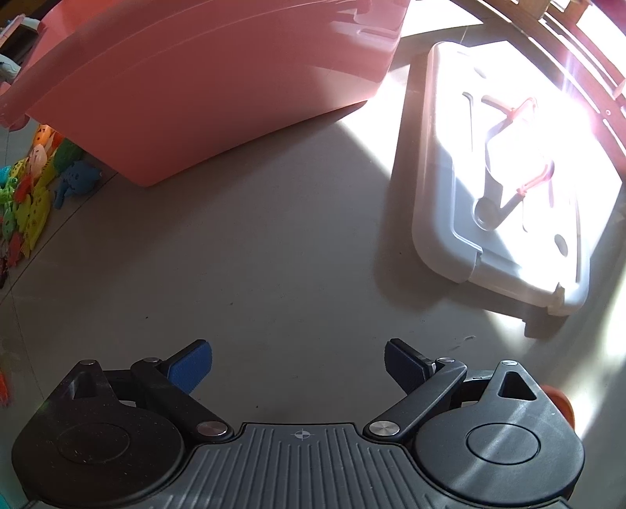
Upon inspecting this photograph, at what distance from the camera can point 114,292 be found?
20.9 centimetres

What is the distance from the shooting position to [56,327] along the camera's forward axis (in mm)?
208

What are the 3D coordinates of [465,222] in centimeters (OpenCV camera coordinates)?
(11.9, -3.8, 18.2)

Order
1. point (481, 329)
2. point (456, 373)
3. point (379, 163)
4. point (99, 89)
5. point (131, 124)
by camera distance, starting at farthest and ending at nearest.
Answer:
point (379, 163) → point (481, 329) → point (131, 124) → point (99, 89) → point (456, 373)

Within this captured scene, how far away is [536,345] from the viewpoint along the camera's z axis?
0.590 feet

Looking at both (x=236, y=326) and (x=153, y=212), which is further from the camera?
(x=153, y=212)

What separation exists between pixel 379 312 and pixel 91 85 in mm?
223

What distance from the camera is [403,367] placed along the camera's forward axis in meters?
0.111

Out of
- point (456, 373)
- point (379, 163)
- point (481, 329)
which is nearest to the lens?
point (456, 373)

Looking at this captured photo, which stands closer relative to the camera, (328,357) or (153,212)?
(328,357)

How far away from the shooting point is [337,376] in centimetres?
18.8

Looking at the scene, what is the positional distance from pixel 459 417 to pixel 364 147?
0.696ft

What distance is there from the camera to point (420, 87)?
0.228 m

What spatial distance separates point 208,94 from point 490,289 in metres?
0.238

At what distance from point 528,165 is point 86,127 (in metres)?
0.344

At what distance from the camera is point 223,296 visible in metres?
0.203

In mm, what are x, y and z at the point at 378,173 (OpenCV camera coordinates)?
(63, -79, 213)

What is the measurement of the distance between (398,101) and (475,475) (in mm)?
279

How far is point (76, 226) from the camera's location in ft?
0.736

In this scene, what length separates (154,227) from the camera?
0.217m

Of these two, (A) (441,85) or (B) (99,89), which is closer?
(B) (99,89)

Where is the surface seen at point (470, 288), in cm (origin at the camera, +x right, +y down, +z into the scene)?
(12.9, 1.0, 19.2)

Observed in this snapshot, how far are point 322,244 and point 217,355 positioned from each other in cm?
10.8
